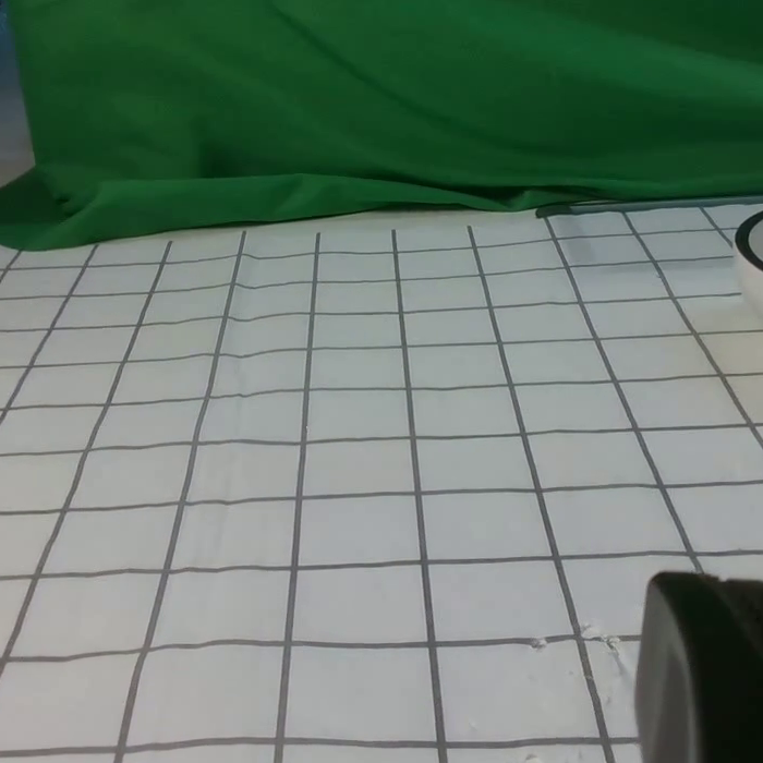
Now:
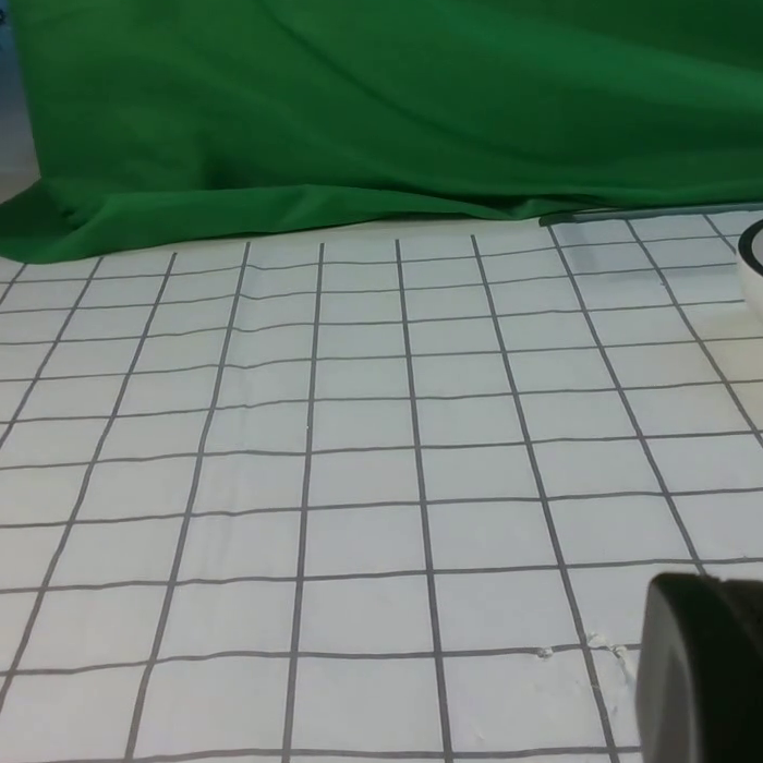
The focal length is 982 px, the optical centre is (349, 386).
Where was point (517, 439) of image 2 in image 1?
[512, 431]
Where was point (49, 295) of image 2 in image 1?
[44, 283]
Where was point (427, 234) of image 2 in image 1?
[424, 225]
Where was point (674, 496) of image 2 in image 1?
[669, 488]
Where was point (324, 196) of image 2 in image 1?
[320, 186]
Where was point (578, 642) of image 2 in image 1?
[571, 633]
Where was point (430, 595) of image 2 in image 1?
[424, 585]
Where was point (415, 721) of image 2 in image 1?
[409, 710]
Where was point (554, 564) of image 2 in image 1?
[548, 555]
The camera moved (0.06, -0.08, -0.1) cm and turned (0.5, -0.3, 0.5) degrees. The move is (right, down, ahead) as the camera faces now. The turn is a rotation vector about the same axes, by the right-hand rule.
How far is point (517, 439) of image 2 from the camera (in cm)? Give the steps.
Match in image 1: (512, 431)
Lens distortion: small
Without the rotation = (512, 431) rotated by (-0.5, 0.3, -0.5) degrees = (518, 438)
Shift in x = 518 - 517 = 1 px, too small to triangulate
Depth ≈ 42.2 cm
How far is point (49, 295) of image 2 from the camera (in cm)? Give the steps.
Match in image 1: (44, 283)
Lens distortion: small
Without the rotation = (44, 283) rotated by (-0.5, 0.3, -0.5) degrees = (49, 294)
Shift in y = 294 - 295 = -1 px, too small to triangulate
Depth ≈ 58.0 cm
